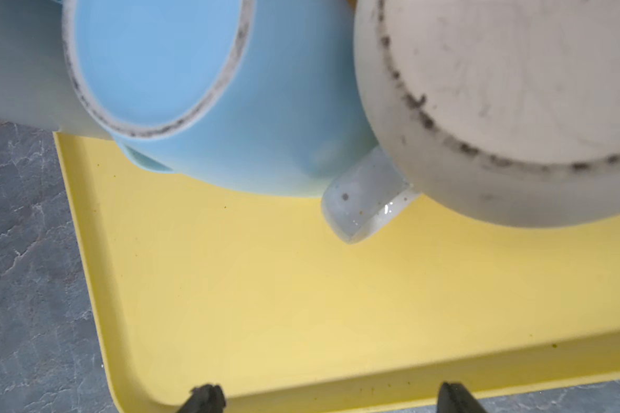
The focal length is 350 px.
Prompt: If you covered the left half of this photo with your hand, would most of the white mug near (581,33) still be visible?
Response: Yes.

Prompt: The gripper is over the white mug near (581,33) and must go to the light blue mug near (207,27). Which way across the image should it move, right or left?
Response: Left.

